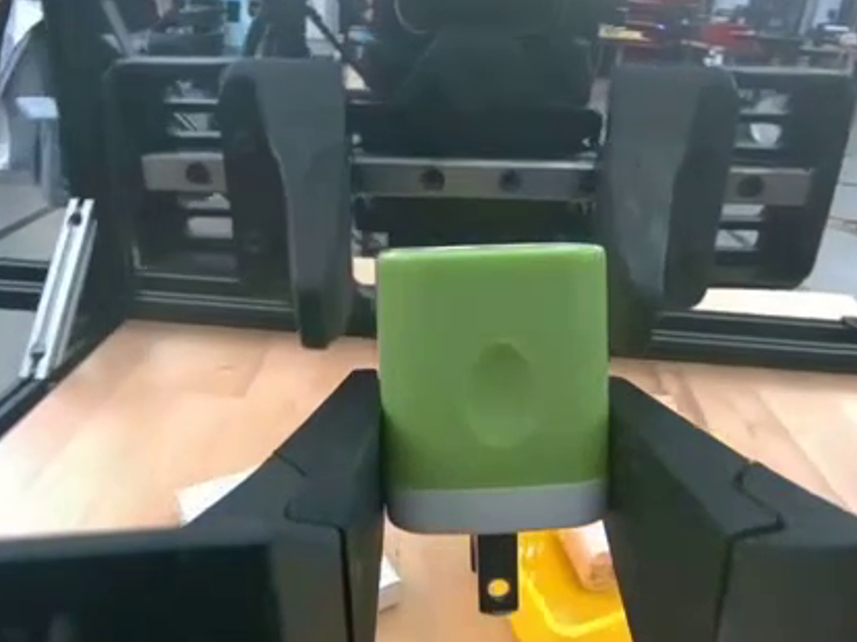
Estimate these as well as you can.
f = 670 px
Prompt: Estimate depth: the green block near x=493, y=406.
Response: Around 8.3 centimeters.

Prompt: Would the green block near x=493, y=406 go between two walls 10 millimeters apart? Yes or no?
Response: No

